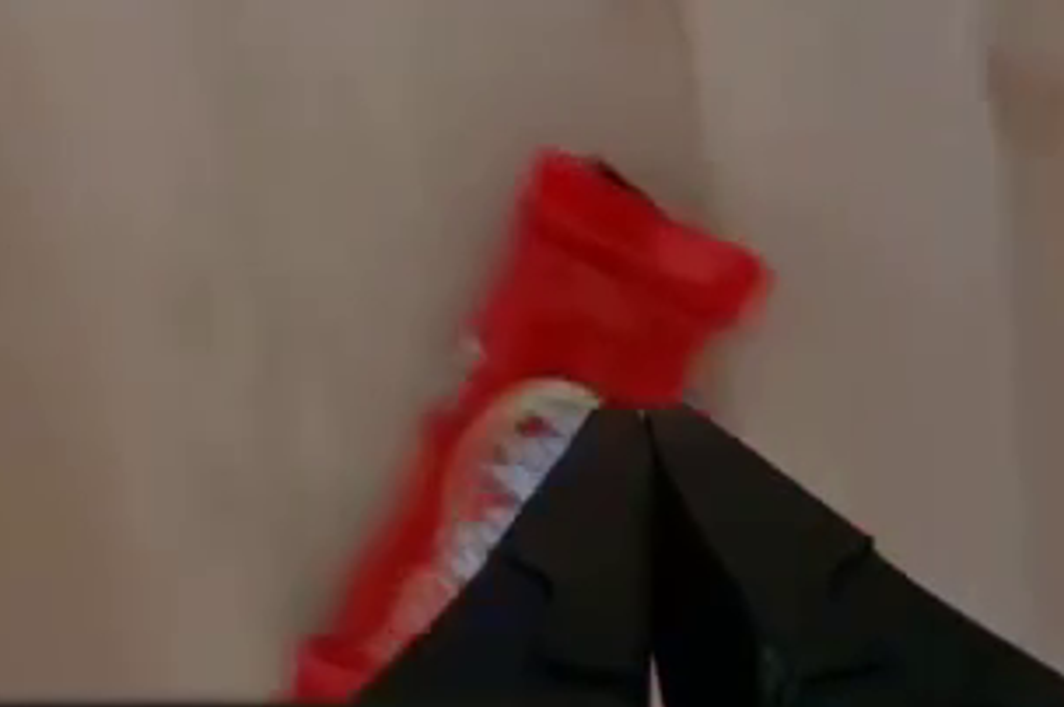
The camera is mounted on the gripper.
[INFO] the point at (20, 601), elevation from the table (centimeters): 0.0
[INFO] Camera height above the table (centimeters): 17.2
